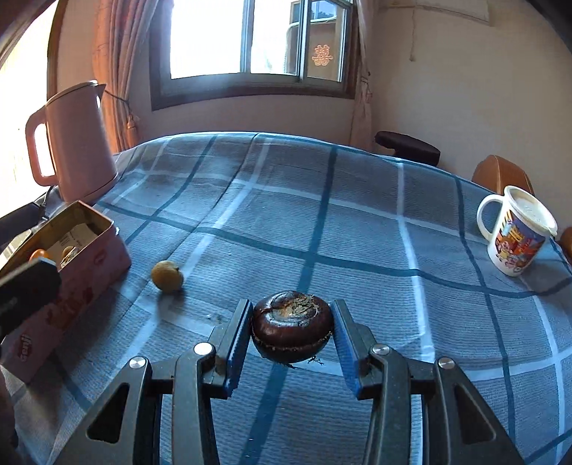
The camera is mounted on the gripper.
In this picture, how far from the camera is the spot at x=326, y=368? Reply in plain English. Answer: Its depth is about 12.7 centimeters.
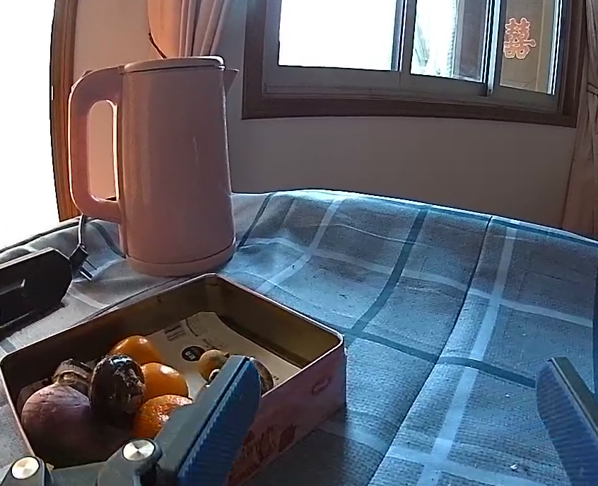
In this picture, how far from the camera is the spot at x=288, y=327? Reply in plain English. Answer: Its depth is about 30.8 centimeters.
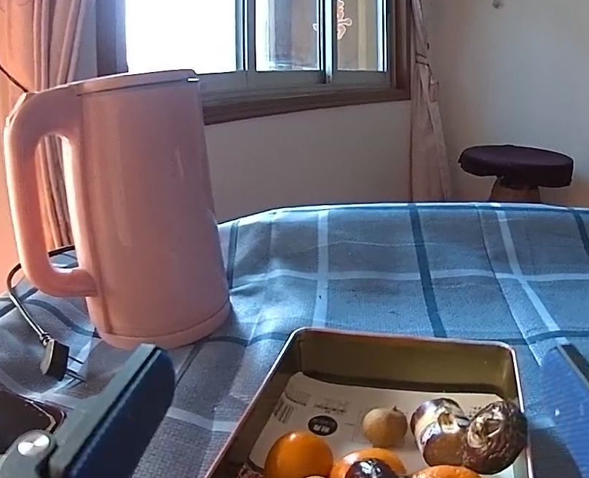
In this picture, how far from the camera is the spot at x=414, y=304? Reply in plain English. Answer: Its depth is about 40.6 centimeters.
